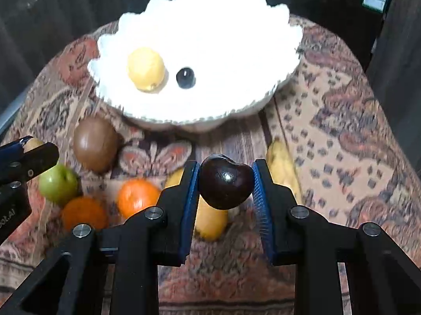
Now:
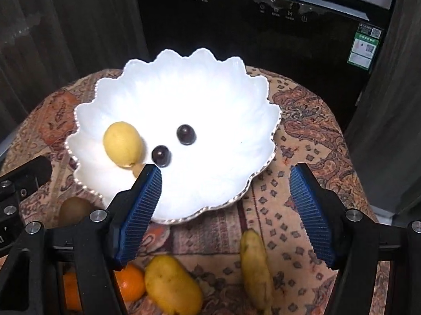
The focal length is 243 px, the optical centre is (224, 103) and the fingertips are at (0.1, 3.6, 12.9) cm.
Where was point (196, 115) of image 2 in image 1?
[220, 44]
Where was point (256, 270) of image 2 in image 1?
[285, 183]
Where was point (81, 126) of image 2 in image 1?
[103, 54]
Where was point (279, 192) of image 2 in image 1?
[303, 111]
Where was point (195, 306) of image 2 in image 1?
[217, 229]
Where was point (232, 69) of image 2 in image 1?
[253, 1]
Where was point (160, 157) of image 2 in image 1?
[185, 77]
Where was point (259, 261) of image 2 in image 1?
[288, 172]
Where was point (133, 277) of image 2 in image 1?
[150, 193]
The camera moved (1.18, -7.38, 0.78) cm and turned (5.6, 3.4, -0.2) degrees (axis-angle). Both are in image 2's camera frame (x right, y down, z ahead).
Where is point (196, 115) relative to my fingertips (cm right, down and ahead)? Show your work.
In image 1: (220, 44)
Lens distortion: small
Without the rotation = (220, 44) rotated by (-5.6, -3.4, 0.2) degrees = (206, 68)
Disparity in y = 68 - 115 = -47 px
Pixels from centre = 68 - 103 = -35 px
Depth = (focal length · move down - pixels from centre · move ahead) / disparity = (243 · (-7.38) - (-35) · 0.78) / (-47) = (-1793.34 - (-27.3)) / (-47) = -1766.04 / (-47) = 37.6 cm
Right of the camera = (x - centre x) · depth / focal length = (196 - 224) · 37.6 / 243 = -4.3 cm
Down from the camera = (y - centre y) · depth / focal length = (115 - 103) · 37.6 / 243 = 1.9 cm
Offset = (right, down, depth) - fingertips = (-4.3, 1.9, 37.6) - (0.1, 3.6, 12.9) = (-4.4, -1.7, 24.7) cm
Between the fingers? no
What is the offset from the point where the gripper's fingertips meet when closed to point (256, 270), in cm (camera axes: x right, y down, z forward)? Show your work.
In image 1: (285, 183)
Lens distortion: too large to triangulate
Depth by eye ≈ 19.7 cm
Right of the camera ≈ 3.1 cm
Down from the camera ≈ 16.7 cm
Offset = (right, down, depth) - fingertips = (3.1, 16.7, 19.7) - (0.1, 3.6, 12.9) = (3.0, 13.1, 6.8) cm
Between the fingers? no
